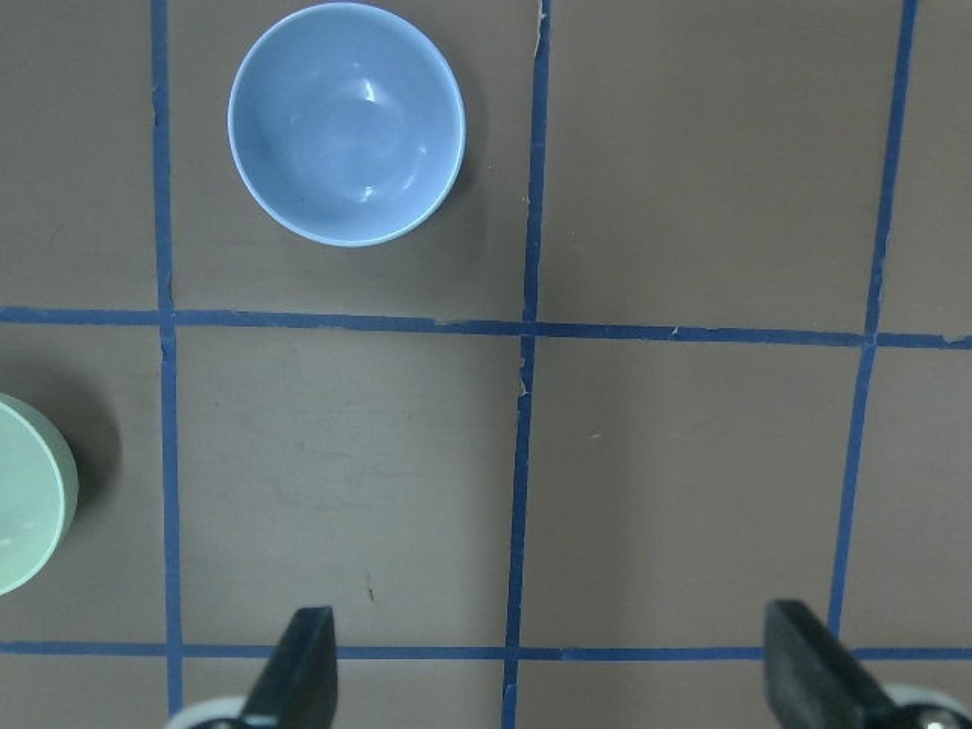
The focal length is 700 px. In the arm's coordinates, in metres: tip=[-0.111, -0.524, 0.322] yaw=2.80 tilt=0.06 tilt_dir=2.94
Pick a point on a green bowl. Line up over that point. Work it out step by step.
Green bowl: pixel (38, 471)
Where the gripper would land: (483, 401)
Error right in the image: about -0.295 m
Error up in the image: about -0.038 m
Image right, in the arm's axes = (cos(yaw), sin(yaw)) = (cos(2.80), sin(2.80)) = (-0.942, 0.335)
Image up, in the arm's axes = (-sin(yaw), cos(yaw)) = (-0.335, -0.942)
Move = error right * image right + error up * image up = -0.295 * (-0.942, 0.335) + (-0.038) * (-0.335, -0.942) = (0.291, -0.063) m
Goal = tip + move = (-0.111, -0.524) + (0.291, -0.063) = (0.180, -0.587) m
Distance to move = sqrt(0.291^2 + (-0.063)^2) = 0.298 m
Lined up before moving (within 0.02 m)? 0.298 >= 0.02, so no
